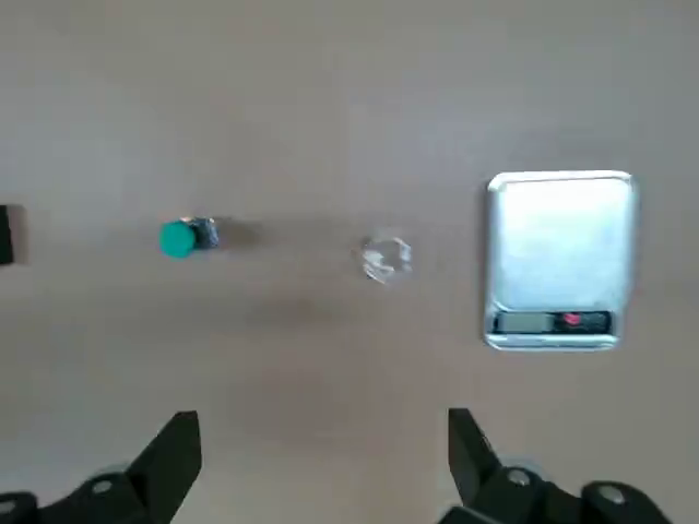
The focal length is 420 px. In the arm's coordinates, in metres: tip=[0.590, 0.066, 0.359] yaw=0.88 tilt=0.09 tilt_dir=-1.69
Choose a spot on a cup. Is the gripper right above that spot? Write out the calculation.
Cup: pixel (384, 259)
Going straight down, the gripper lands at: (368, 260)
Error right in the image ≈ 0.019 m
Error up in the image ≈ 0.002 m
Image right, in the arm's axes = (cos(yaw), sin(yaw)) = (cos(0.88), sin(0.88)) = (0.637, 0.771)
Image up, in the arm's axes = (-sin(yaw), cos(yaw)) = (-0.771, 0.637)
Move = error right × image right + error up × image up = 0.019 × (0.637, 0.771) + 0.002 × (-0.771, 0.637) = (0.011, 0.016) m
Target = tip + move = (0.590, 0.066) + (0.011, 0.016) = (0.601, 0.082) m
Length of the move = √(0.011² + 0.016²) = 0.019 m
Lined up (within 0.02 m)? 0.019 < 0.02, so yes
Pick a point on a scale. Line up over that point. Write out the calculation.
Scale: pixel (559, 259)
Going straight down, the gripper lands at: (368, 260)
Error right in the image ≈ 0.209 m
Error up in the image ≈ 0.007 m
Image right, in the arm's axes = (cos(yaw), sin(yaw)) = (cos(0.88), sin(0.88)) = (0.637, 0.771)
Image up, in the arm's axes = (-sin(yaw), cos(yaw)) = (-0.771, 0.637)
Move = error right × image right + error up × image up = 0.209 × (0.637, 0.771) + 0.007 × (-0.771, 0.637) = (0.128, 0.166) m
Target = tip + move = (0.590, 0.066) + (0.128, 0.166) = (0.718, 0.232) m
Length of the move = √(0.128² + 0.166²) = 0.210 m
Lined up before the move (within 0.02 m)? 0.210 ≥ 0.02, so no
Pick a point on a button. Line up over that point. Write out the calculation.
Button: pixel (182, 239)
Going straight down, the gripper lands at: (368, 260)
Error right in the image ≈ -0.188 m
Error up in the image ≈ 0.033 m
Image right, in the arm's axes = (cos(yaw), sin(yaw)) = (cos(0.88), sin(0.88)) = (0.637, 0.771)
Image up, in the arm's axes = (-sin(yaw), cos(yaw)) = (-0.771, 0.637)
Move = error right × image right + error up × image up = -0.188 × (0.637, 0.771) + 0.033 × (-0.771, 0.637) = (-0.145, -0.124) m
Target = tip + move = (0.590, 0.066) + (-0.145, -0.124) = (0.445, -0.058) m
Length of the move = √((-0.145)² + (-0.124)²) = 0.191 m
Lined up before the move (within 0.02 m)? 0.191 ≥ 0.02, so no
